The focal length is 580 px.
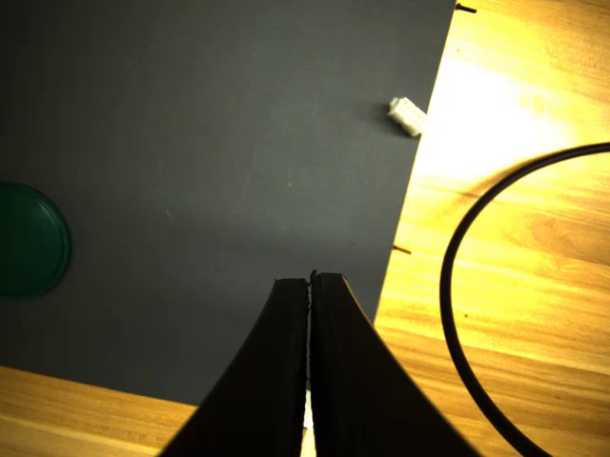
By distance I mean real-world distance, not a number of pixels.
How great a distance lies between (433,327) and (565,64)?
0.167m

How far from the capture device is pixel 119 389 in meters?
0.355

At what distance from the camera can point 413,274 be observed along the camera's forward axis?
344 millimetres

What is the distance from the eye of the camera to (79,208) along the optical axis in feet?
1.105

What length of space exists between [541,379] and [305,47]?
0.786ft

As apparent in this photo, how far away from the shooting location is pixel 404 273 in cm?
34.4

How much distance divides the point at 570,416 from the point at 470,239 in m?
0.126

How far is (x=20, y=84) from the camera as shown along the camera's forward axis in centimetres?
32.6

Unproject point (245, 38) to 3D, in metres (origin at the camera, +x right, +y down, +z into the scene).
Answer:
(-0.033, -0.105, 0.323)

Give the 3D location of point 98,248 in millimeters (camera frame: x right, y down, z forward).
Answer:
(-121, 12, 340)

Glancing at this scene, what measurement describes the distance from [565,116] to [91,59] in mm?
267

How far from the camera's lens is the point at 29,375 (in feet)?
1.161

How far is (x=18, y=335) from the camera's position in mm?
349

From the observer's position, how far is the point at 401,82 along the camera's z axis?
12.85 inches

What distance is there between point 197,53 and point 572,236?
0.238 m

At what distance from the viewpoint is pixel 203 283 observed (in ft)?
1.132

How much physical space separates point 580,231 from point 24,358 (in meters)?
0.337

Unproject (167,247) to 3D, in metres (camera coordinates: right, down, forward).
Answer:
(-0.081, 0.011, 0.342)
